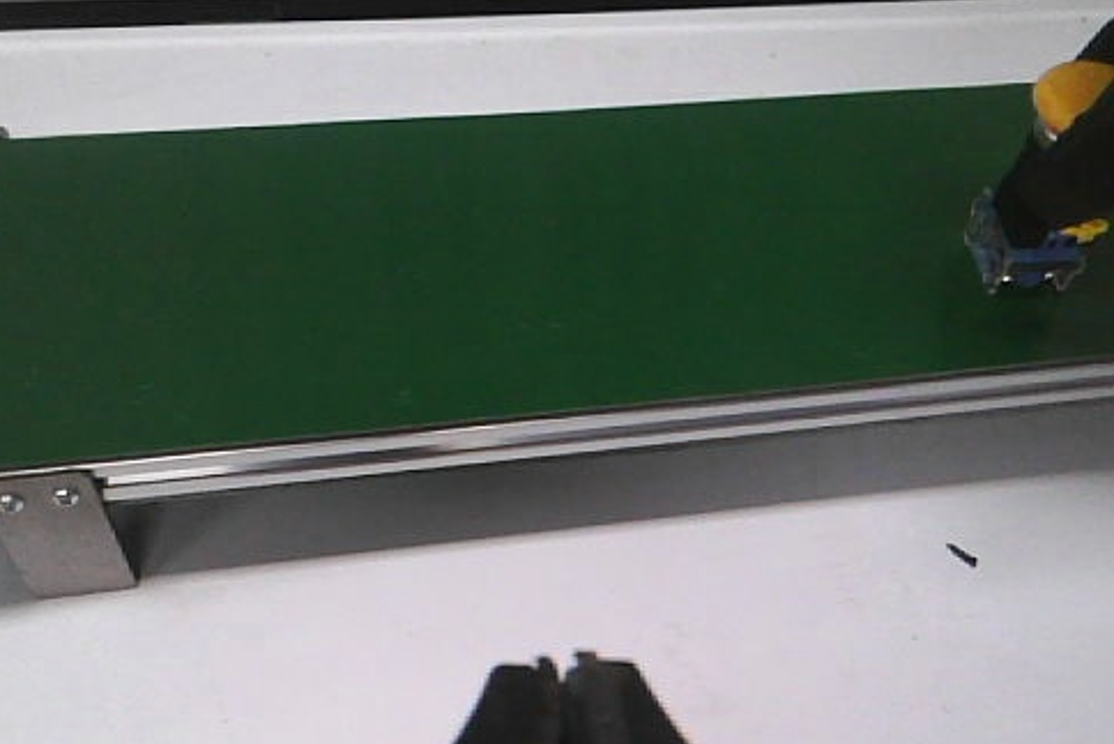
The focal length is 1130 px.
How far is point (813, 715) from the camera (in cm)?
38.7
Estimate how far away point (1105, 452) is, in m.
0.464
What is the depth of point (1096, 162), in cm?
34.1
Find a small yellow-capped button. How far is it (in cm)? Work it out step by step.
Pixel: (1073, 86)
Edge pixels: (1041, 116), (1095, 62)
Apparent size = √((1095 − 1041)² + (116 − 62)²) = 76 px
Physical size ≈ 2.3 cm
Distance from the camera = focal length × physical size / apparent size = 1130 × 2.3 / 76 = 34.2 cm
